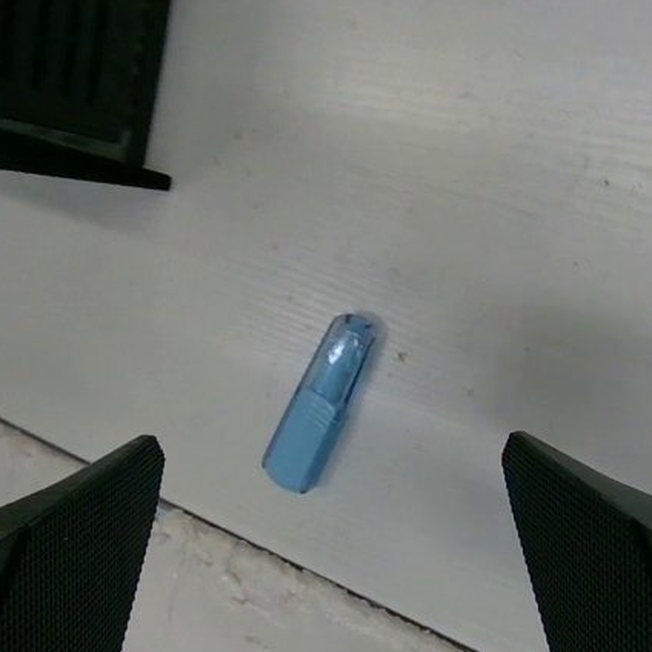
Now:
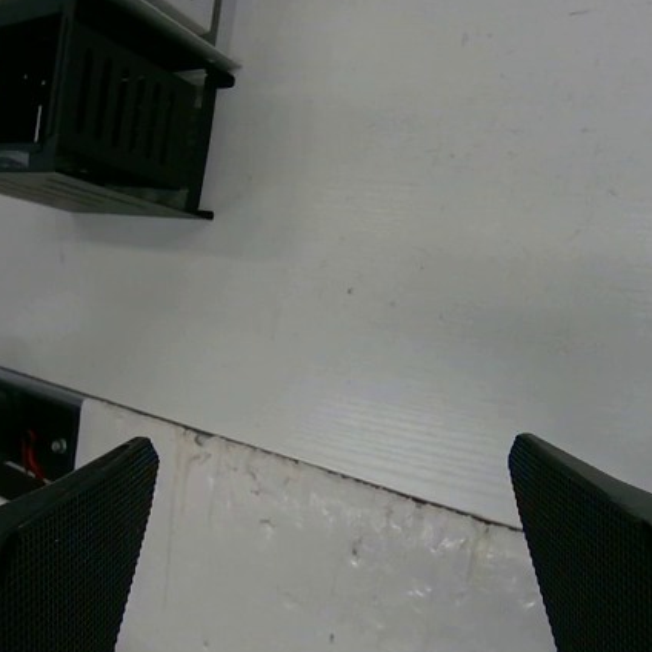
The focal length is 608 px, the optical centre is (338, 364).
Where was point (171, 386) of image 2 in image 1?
[105, 426]
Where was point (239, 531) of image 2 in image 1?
[213, 641]
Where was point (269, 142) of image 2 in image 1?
[276, 78]
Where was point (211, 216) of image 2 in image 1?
[166, 184]
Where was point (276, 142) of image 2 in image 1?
[287, 80]
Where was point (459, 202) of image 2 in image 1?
[609, 257]
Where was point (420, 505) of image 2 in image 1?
out of view
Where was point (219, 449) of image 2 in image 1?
[183, 531]
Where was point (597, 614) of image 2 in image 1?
on the gripper
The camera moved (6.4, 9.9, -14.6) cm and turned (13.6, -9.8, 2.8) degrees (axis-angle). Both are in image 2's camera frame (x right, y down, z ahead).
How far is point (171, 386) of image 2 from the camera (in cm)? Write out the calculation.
Same point in image 1: (105, 426)
Lens distortion: small
Corrected for the turn = (105, 426) rotated by (-13.6, 9.8, -2.8) degrees = (216, 581)
Parallax in y = 581 - 386 = 195 px
Pixels from centre = 581 - 364 = 217 px
Depth = (focal length × move down - pixels from centre × move ahead) / parallax = (608 × 9.9 - 217 × (-14.6)) / 195 = (6019.2 - (-3168.2)) / 195 = 9187.4 / 195 = 47.1 cm
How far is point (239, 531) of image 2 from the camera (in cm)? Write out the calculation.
Same point in image 1: (213, 641)
Lens distortion: small
Corrected for the turn = (213, 641) rotated by (-13.6, 9.8, -2.8) degrees = (327, 837)
Parallax in y = 837 - 531 = 306 px
Pixels from centre = 837 - 364 = 473 px
Depth = (focal length × move down - pixels from centre × move ahead) / parallax = (608 × 9.9 - 473 × (-14.6)) / 306 = (6019.2 - (-6905.8)) / 306 = 12925 / 306 = 42.2 cm
